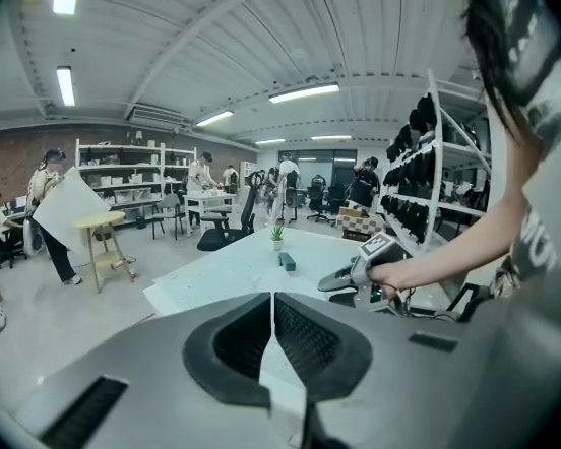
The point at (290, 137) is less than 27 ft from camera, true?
Yes
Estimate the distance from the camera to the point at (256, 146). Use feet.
17 ft
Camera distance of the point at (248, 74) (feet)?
6 ft
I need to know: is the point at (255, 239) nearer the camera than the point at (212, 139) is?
Yes
